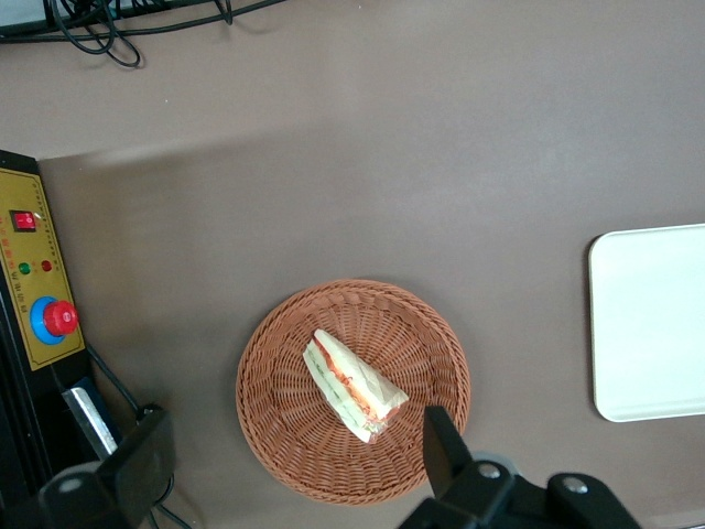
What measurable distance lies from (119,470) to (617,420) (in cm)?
66.6

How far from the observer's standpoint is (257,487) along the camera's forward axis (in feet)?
1.97

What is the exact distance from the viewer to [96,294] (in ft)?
1.89

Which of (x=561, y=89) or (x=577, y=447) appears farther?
(x=577, y=447)

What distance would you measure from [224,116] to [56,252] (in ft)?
0.91

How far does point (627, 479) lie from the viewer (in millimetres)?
604

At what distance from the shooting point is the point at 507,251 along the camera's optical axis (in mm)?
577

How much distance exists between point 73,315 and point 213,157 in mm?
270

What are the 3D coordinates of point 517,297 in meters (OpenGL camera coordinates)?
(0.221, -0.036, -0.582)

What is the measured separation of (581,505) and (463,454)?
0.03m

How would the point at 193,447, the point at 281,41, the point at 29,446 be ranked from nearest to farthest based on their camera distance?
the point at 29,446 < the point at 281,41 < the point at 193,447

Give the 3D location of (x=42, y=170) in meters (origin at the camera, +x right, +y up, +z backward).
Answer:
(-0.413, 0.132, -0.559)

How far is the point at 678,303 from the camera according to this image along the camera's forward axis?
582 mm

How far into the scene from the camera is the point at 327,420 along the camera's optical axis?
1.907 feet

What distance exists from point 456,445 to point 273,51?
0.56 metres

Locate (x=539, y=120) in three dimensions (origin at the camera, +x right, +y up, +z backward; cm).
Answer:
(24.4, 19.8, -56.4)

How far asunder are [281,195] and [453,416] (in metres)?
0.36

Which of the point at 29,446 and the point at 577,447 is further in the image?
the point at 577,447

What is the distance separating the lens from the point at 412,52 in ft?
1.82

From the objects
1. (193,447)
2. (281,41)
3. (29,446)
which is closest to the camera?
(29,446)

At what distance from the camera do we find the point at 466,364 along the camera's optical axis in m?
0.59

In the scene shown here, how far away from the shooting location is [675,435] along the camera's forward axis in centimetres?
59.9

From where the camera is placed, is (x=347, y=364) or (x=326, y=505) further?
(x=326, y=505)
